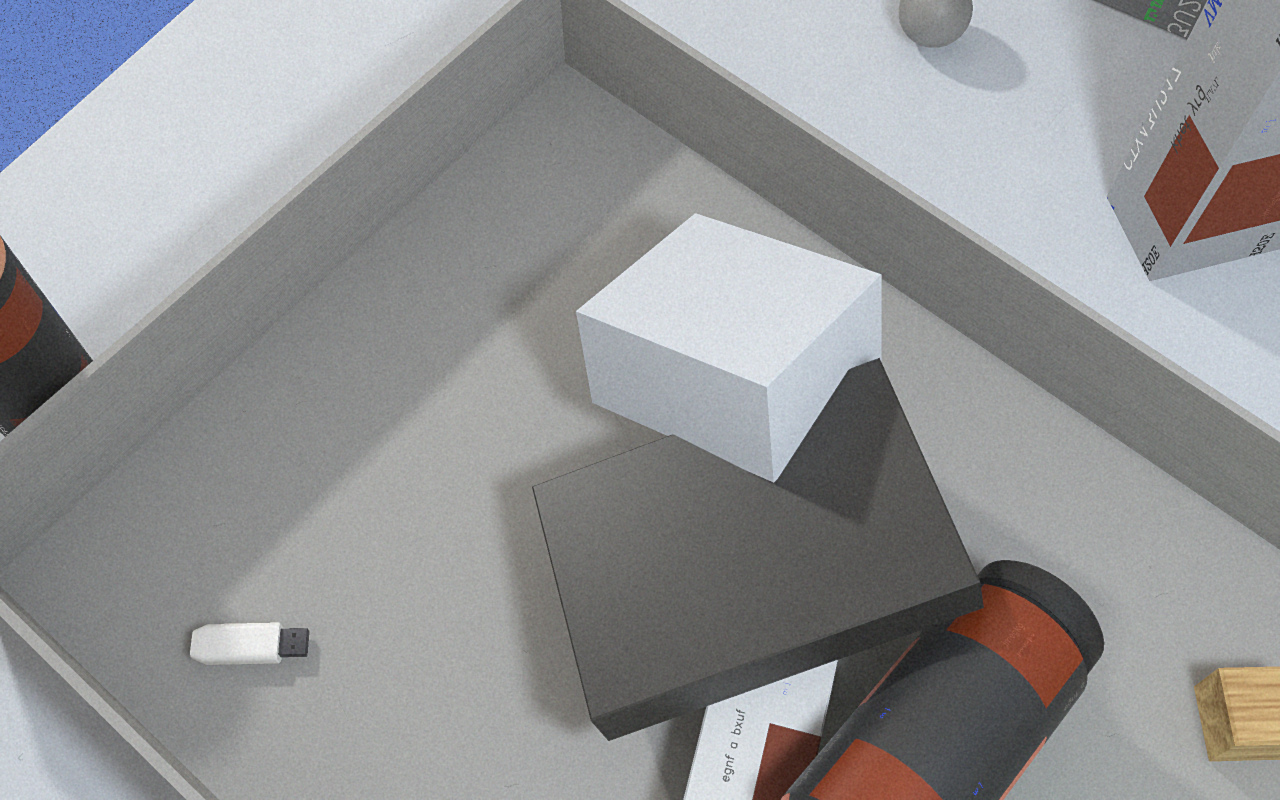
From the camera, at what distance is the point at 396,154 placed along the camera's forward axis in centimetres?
69.4

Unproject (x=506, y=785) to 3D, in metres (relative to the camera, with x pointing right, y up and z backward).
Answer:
(-0.057, -0.164, -0.600)

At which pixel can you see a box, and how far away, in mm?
(750, 560), 565 mm

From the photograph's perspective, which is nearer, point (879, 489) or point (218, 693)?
point (879, 489)

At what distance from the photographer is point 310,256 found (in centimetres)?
68.8

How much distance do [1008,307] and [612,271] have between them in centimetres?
19.6

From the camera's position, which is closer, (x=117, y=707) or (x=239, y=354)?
(x=117, y=707)

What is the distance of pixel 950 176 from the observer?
74.3 centimetres

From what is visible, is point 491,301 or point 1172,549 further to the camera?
point 491,301

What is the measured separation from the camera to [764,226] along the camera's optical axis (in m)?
0.73

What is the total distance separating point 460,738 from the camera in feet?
2.00

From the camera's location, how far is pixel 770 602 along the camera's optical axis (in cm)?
55.4

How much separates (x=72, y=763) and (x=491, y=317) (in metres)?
0.28

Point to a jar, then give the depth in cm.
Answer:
(966, 698), 53.0 cm

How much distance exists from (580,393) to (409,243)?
0.12 metres

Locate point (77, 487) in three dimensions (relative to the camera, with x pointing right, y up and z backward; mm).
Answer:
(-259, -40, -649)

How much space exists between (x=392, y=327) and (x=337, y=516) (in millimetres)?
102

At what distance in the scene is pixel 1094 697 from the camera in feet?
2.02

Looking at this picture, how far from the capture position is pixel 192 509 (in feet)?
2.15
